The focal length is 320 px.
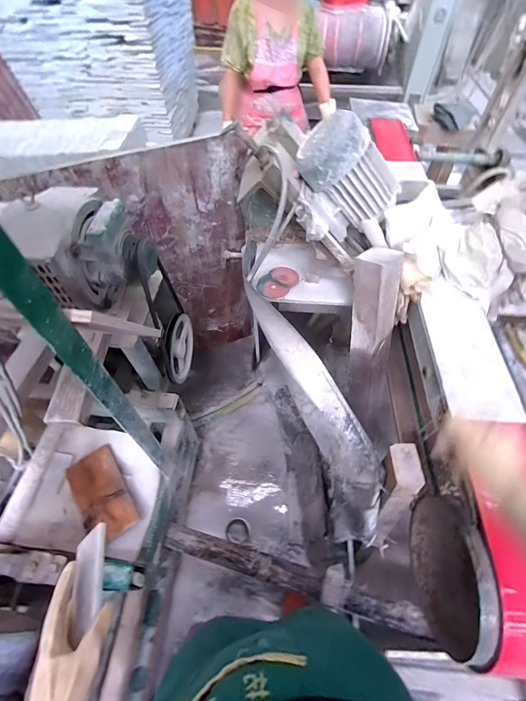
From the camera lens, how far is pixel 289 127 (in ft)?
2.799

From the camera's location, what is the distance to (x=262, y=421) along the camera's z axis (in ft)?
4.585

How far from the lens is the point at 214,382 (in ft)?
4.863

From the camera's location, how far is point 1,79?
156.4 cm

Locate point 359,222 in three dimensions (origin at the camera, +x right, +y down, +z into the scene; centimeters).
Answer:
(22.4, -29.6, 75.0)

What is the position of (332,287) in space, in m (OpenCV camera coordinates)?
(0.198, -0.181, 0.923)

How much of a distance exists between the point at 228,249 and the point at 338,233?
493mm

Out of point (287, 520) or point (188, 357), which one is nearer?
point (188, 357)

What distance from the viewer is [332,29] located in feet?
6.127

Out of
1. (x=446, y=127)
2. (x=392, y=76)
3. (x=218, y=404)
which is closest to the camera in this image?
(x=218, y=404)

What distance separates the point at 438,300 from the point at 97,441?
99.5 centimetres

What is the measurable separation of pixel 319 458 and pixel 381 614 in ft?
1.493

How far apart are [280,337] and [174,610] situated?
912 millimetres

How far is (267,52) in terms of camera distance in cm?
124.9

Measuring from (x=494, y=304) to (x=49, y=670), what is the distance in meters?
1.090

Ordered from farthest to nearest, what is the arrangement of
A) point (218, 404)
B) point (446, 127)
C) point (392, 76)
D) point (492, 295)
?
point (392, 76) → point (446, 127) → point (218, 404) → point (492, 295)

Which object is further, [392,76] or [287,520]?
[392,76]

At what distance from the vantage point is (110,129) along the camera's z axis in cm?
117.9

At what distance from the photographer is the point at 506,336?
147.7cm

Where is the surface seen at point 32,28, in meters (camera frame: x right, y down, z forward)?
(-1.203, -1.677, 1.690)

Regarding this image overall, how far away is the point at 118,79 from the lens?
1988mm

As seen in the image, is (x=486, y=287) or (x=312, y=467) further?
(x=312, y=467)

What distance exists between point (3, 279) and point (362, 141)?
0.666 metres
